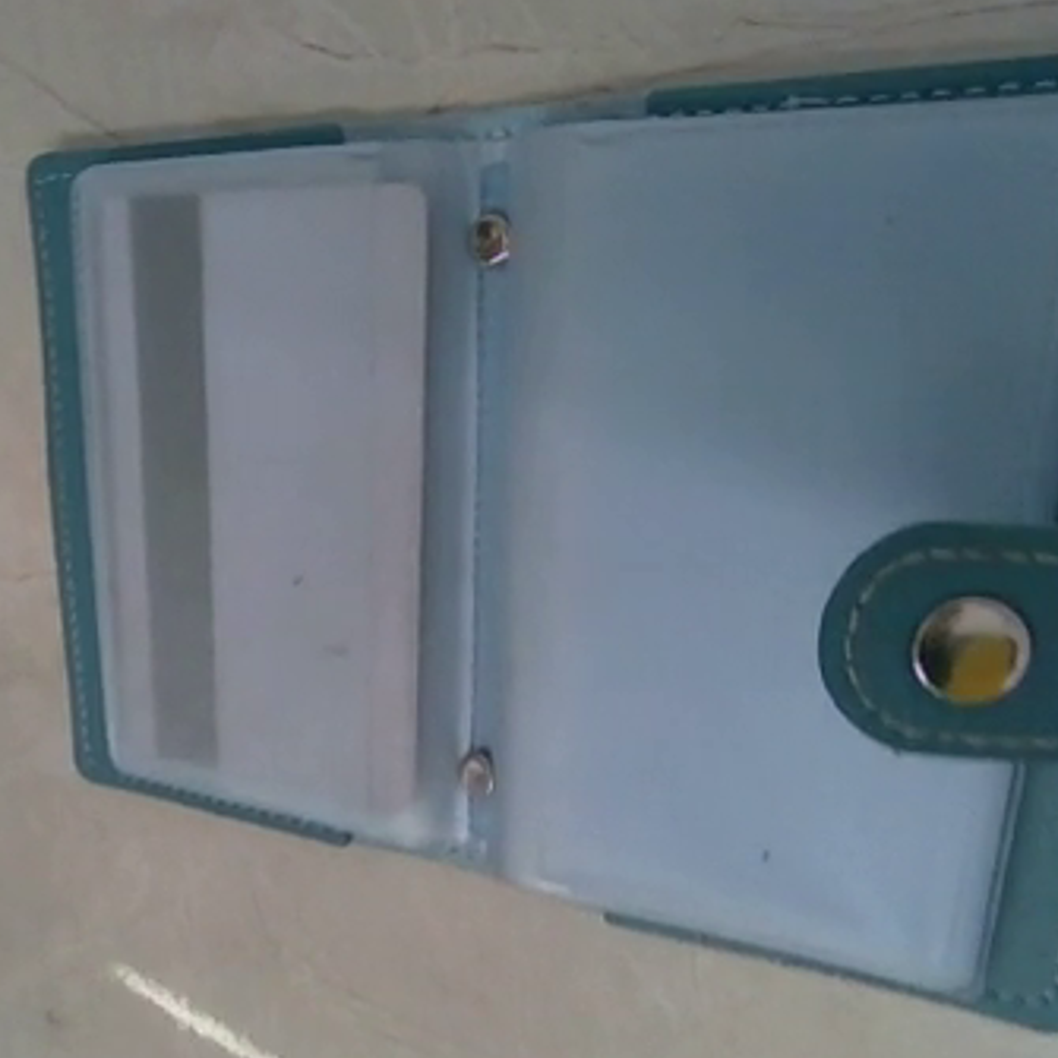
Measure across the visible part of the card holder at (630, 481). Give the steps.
Real size ≈ 10.2 cm
Opposite edges: (644, 99), (701, 940)
Apparent size = √((701 - 644)² + (940 - 99)²) = 843 px
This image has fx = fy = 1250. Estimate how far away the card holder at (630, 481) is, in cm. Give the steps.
Distance from the camera = focal length · real size / apparent size = 1250 · 10.2 / 843 = 15.1 cm
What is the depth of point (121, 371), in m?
0.19
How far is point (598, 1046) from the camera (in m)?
0.18
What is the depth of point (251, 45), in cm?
17.2
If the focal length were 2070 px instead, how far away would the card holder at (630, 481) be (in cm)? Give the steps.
Distance from the camera = focal length · real size / apparent size = 2070 · 10.2 / 843 = 25.0 cm
